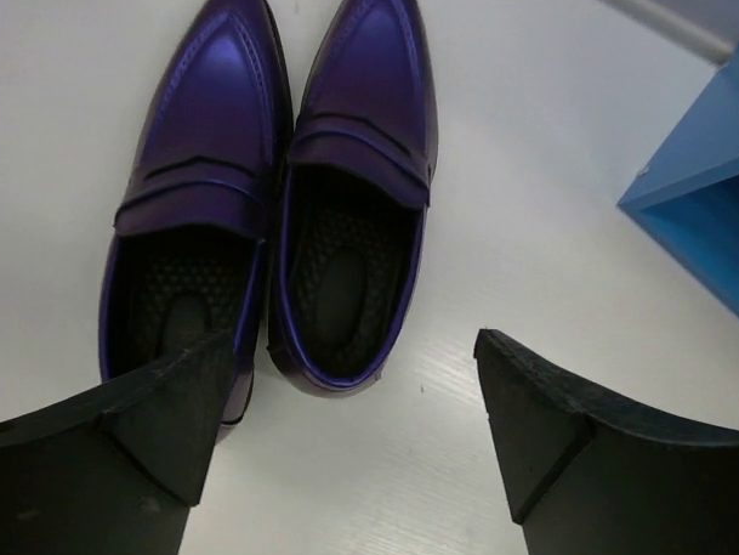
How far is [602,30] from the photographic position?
39.4cm

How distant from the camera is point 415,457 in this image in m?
0.332

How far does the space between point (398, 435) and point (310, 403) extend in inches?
2.61

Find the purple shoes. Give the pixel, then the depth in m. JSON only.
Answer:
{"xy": [229, 198], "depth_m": 0.250}

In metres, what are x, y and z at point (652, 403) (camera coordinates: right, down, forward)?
(0.221, 0.099, 0.365)

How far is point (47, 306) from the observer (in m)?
0.310

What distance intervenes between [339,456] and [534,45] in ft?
1.152

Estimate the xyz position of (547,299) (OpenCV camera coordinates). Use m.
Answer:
(0.136, 0.017, 0.361)

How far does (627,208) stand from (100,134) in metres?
0.395

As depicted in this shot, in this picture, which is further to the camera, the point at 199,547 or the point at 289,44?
the point at 289,44

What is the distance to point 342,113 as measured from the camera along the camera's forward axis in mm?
277

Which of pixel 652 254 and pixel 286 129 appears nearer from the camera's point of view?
pixel 286 129

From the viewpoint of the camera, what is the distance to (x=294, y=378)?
0.264 meters

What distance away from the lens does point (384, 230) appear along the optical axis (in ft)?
1.045

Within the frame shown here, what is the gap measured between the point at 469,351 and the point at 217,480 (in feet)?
0.639

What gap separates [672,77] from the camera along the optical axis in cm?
39.9

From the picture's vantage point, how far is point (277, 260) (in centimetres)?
24.9

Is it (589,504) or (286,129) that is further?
(286,129)
